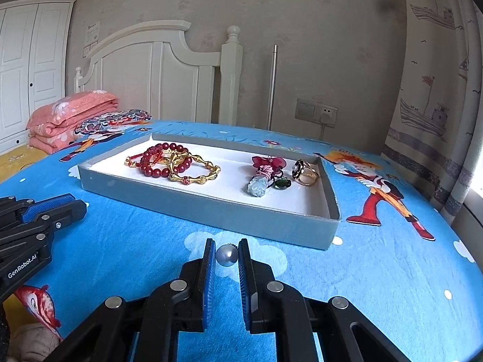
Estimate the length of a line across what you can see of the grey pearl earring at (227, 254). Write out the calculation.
True size ≈ 1.4 cm
Endpoints: (227, 243), (227, 267)
Size in pixels = 267 - 243 = 24 px
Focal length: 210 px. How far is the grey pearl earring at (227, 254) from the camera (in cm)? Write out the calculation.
Distance = focal length · true size / size in pixels = 210 · 1.4 / 24 = 12.2 cm
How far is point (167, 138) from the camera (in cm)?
34.3
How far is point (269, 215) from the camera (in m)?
0.16
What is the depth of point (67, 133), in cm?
84.0
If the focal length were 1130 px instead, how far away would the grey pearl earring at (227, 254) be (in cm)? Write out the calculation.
Distance = focal length · true size / size in pixels = 1130 · 1.4 / 24 = 65.9 cm
